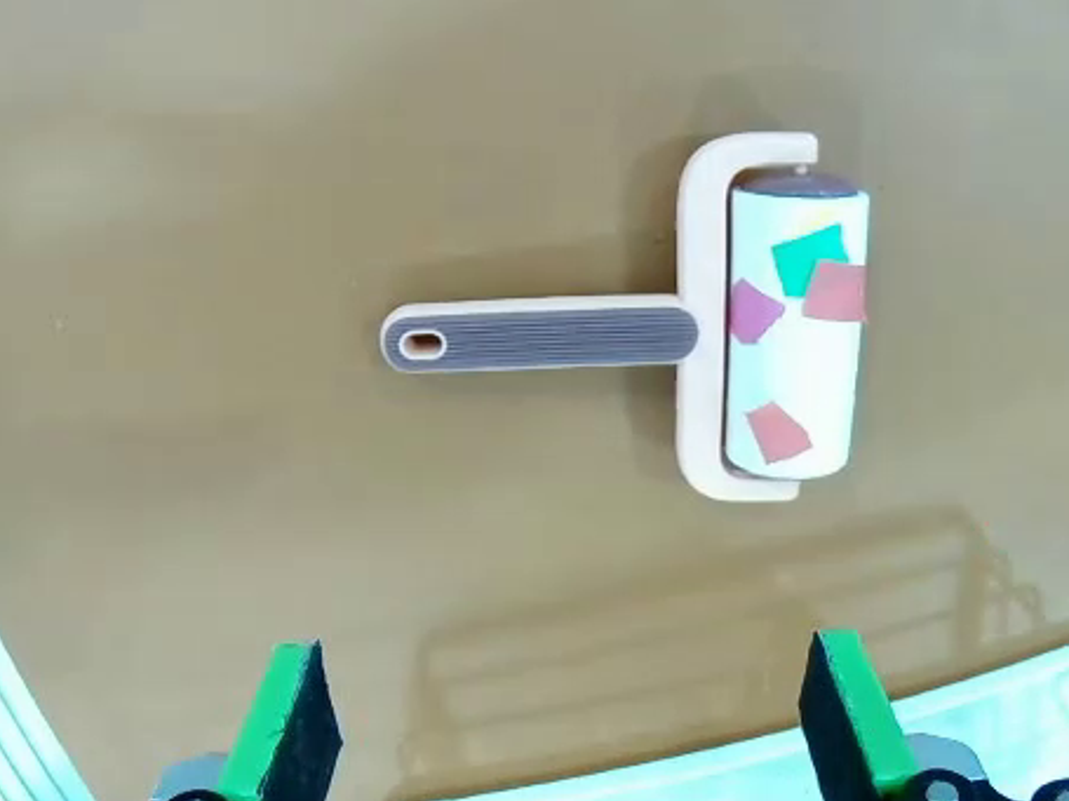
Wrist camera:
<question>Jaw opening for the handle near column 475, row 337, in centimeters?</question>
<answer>2.4 cm</answer>
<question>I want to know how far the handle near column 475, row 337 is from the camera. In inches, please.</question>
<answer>11.5 in</answer>
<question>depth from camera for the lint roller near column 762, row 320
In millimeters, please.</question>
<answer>277 mm</answer>
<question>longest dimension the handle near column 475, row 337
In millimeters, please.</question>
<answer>110 mm</answer>
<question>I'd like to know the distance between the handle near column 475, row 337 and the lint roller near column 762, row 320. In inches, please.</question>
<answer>3.8 in</answer>
